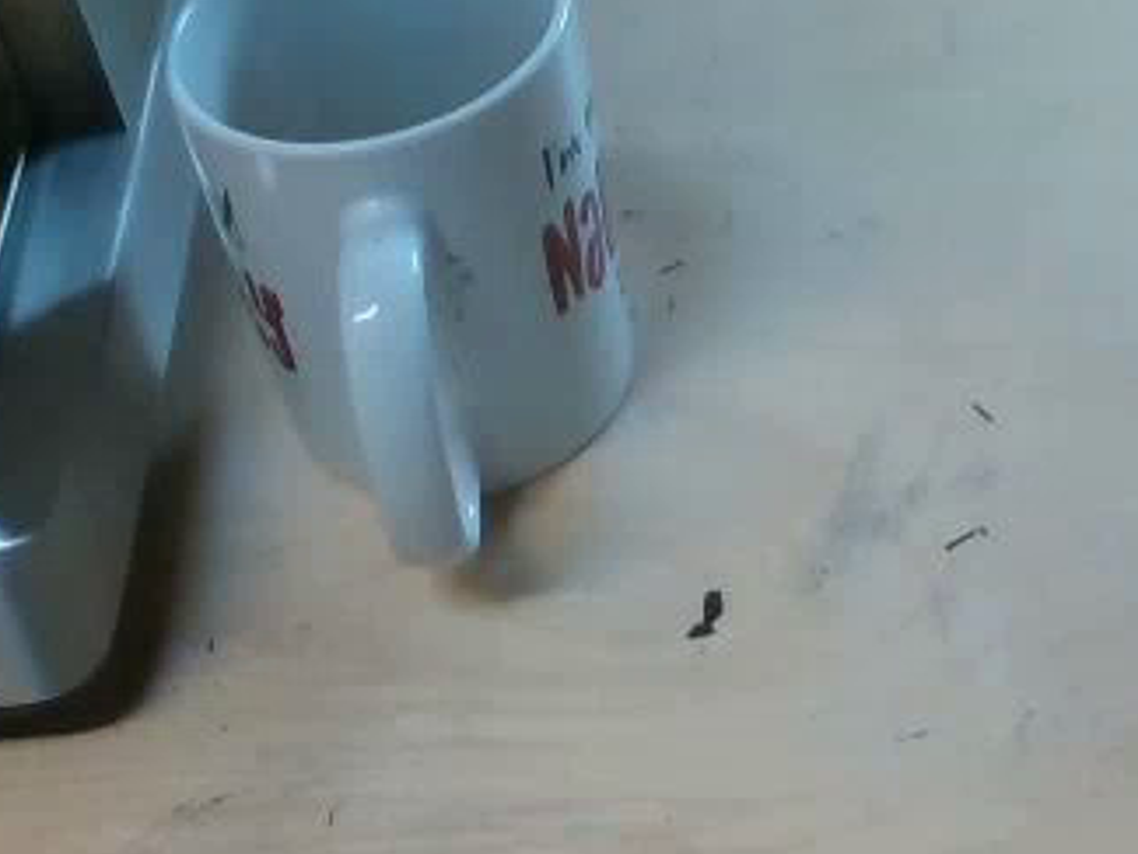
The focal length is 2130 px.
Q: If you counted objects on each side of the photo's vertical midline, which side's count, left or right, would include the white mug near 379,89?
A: Left
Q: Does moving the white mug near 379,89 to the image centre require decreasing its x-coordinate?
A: No
